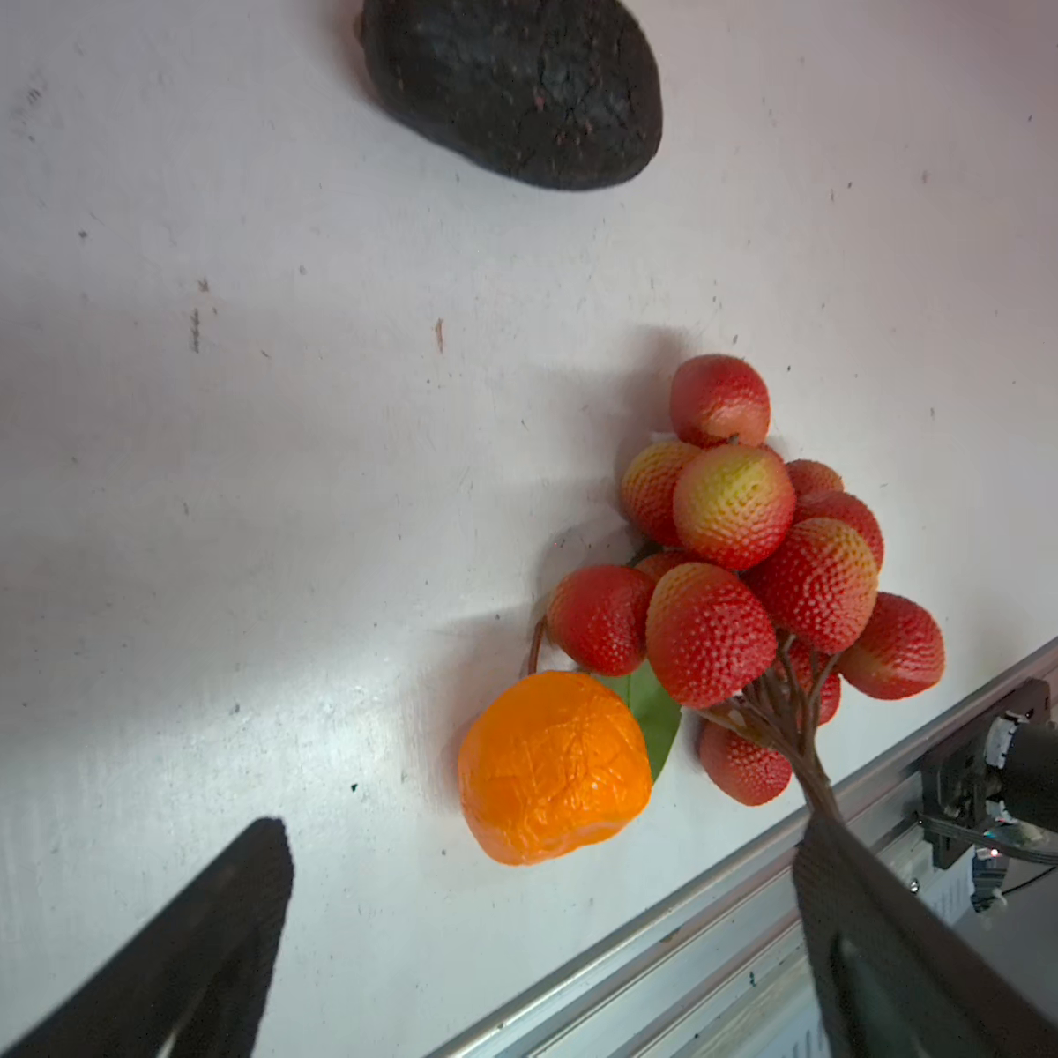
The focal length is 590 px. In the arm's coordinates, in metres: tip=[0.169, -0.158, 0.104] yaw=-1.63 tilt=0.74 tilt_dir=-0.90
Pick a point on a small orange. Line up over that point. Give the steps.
Small orange: at (555, 773)
Going straight down, the gripper lands at: (343, 706)
Gap right in the picture ≈ 0.042 m
Gap up in the picture ≈ -0.013 m
Picture right, in the arm's axes = (cos(yaw), sin(yaw)) = (cos(-1.63), sin(-1.63)) = (-0.059, -0.998)
Picture up, in the arm's axes = (-sin(yaw), cos(yaw)) = (0.998, -0.059)
Move = gap right * picture right + gap up * picture up = 0.042 * (-0.059, -0.998) + (-0.013) * (0.998, -0.059) = (-0.015, -0.041) m
Goal = tip + move = (0.169, -0.158) + (-0.015, -0.041) = (0.154, -0.199) m
Length of the move = sqrt((-0.015)^2 + (-0.041)^2) = 0.044 m
Already lined up (within 0.02 m)? 0.044 >= 0.02, so no
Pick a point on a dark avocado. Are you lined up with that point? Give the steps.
Dark avocado: at (525, 82)
Going straight down, the gripper lands at: (343, 706)
Gap right in the picture ≈ 0.038 m
Gap up in the picture ≈ 0.164 m
Picture right, in the arm's axes = (cos(yaw), sin(yaw)) = (cos(-1.63), sin(-1.63)) = (-0.059, -0.998)
Picture up, in the arm's axes = (-sin(yaw), cos(yaw)) = (0.998, -0.059)
Move = gap right * picture right + gap up * picture up = 0.038 * (-0.059, -0.998) + 0.164 * (0.998, -0.059) = (0.161, -0.048) m
Goal = tip + move = (0.169, -0.158) + (0.161, -0.048) = (0.330, -0.206) m
Length of the move = sqrt(0.161^2 + (-0.048)^2) = 0.168 m
Lined up (within 0.02 m)? 0.168 >= 0.02, so no
